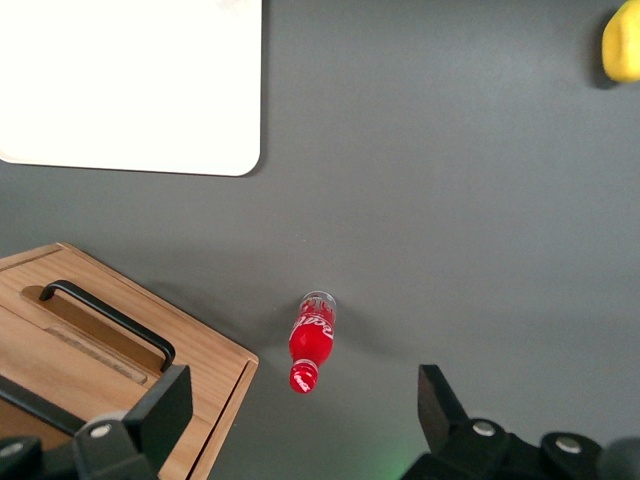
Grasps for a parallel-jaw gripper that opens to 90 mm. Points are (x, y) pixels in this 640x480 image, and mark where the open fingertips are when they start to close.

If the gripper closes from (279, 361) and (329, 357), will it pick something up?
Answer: Yes

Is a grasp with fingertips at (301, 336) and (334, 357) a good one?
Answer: No

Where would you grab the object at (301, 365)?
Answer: [[282, 361], [328, 369]]

